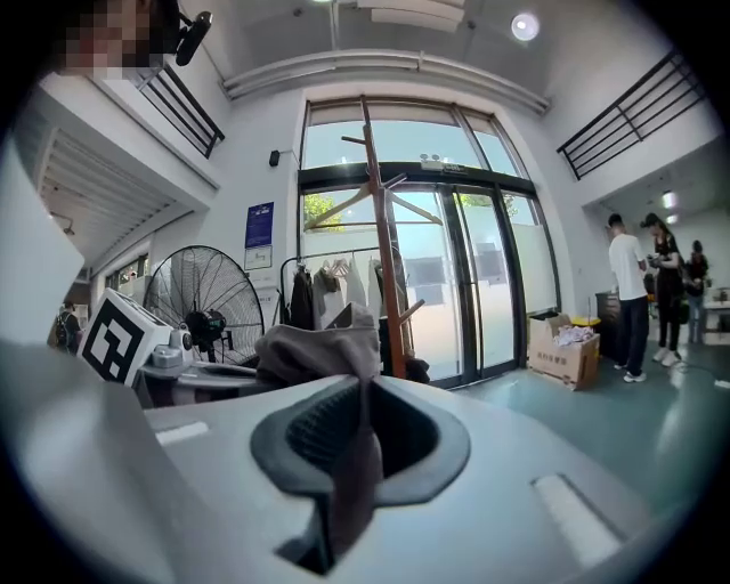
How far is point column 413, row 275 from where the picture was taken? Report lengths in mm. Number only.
1723
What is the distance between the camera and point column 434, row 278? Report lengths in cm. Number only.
173.1
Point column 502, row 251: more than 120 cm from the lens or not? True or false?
true
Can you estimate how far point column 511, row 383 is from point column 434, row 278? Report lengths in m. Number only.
1.487
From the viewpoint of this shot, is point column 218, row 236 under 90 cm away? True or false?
false
